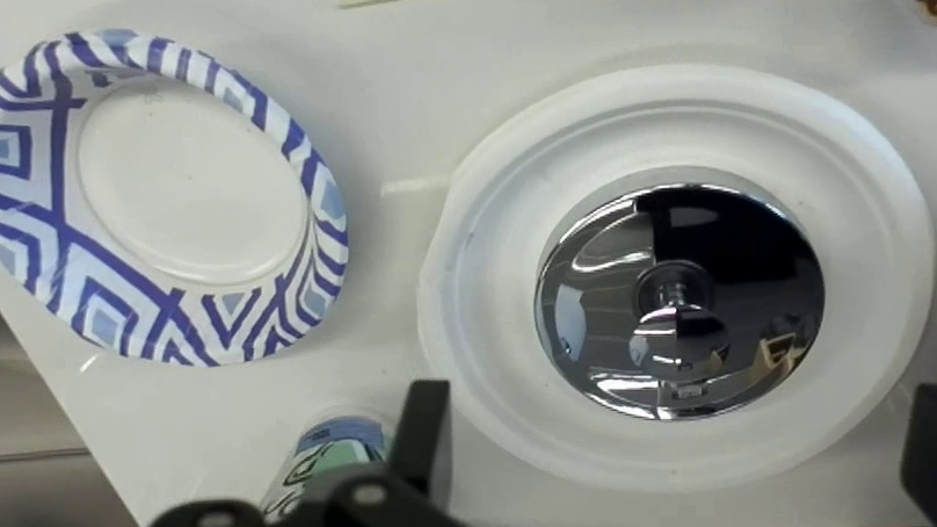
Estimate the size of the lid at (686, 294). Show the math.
Actual span: about 12.6 cm
Edges: (571, 383), (787, 216)
Apparent span = sqrt((787 - 571)^2 + (383 - 216)^2) = 273 px
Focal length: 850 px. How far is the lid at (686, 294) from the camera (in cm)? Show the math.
Depth = focal length * actual span / apparent span = 850 * 12.6 / 273 = 39.2 cm
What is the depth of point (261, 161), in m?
0.361
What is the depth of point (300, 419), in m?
0.457
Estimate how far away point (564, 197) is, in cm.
36.6
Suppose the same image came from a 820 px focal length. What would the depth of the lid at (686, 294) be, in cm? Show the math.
Depth = focal length * actual span / apparent span = 820 * 12.6 / 273 = 37.8 cm
